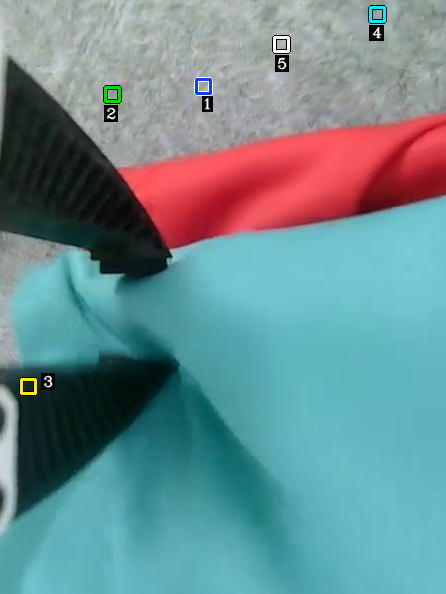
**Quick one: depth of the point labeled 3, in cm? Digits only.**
8.6

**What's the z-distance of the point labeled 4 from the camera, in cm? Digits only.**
14.5

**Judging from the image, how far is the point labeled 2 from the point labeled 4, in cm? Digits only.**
10.3

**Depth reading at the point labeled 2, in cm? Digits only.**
19.9

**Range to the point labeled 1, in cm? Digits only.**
17.6

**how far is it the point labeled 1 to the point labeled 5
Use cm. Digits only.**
3.0

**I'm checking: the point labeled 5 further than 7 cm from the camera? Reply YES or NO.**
YES

